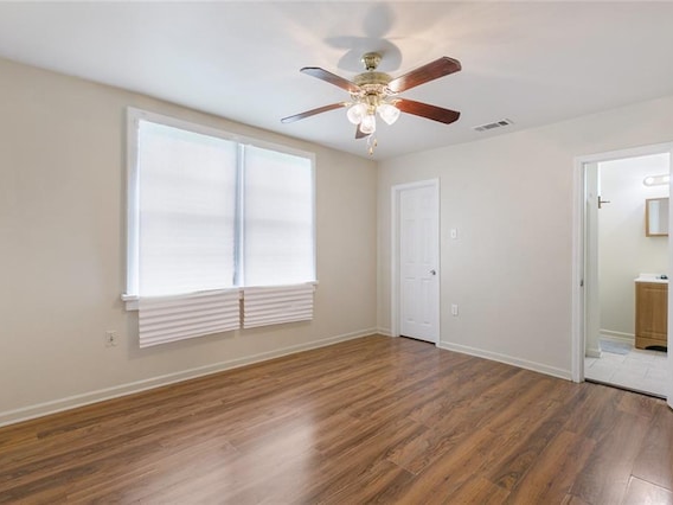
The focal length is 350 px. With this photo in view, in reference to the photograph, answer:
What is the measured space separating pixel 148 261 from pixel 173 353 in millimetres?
913

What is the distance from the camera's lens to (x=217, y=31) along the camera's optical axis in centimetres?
208

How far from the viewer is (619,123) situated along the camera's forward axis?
3316mm

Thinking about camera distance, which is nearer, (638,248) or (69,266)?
(69,266)

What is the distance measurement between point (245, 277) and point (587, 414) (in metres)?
3.24

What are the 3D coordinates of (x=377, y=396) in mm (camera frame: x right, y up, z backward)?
(345, -1244, -3014)

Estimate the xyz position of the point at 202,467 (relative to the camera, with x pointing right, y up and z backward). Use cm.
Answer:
(-79, -126, -199)

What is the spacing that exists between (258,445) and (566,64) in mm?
3366

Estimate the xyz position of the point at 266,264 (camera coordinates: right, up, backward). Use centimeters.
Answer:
(-82, -14, -393)

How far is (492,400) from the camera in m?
3.01

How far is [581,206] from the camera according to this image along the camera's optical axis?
352cm

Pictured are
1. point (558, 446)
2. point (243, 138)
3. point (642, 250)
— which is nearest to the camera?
point (558, 446)

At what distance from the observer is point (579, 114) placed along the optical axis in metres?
3.46

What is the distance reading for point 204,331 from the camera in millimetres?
3354

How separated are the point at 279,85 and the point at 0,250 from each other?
7.84 ft

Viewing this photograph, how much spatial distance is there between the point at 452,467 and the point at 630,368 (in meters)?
3.06

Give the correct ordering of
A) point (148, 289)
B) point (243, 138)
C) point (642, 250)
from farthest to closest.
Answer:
point (642, 250)
point (243, 138)
point (148, 289)

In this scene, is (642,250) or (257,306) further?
(642,250)

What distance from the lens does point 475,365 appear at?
3.90m

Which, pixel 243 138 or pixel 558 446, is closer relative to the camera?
pixel 558 446

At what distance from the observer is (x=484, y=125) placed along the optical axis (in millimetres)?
3739

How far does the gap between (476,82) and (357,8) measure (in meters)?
1.32

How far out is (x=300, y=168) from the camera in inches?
169
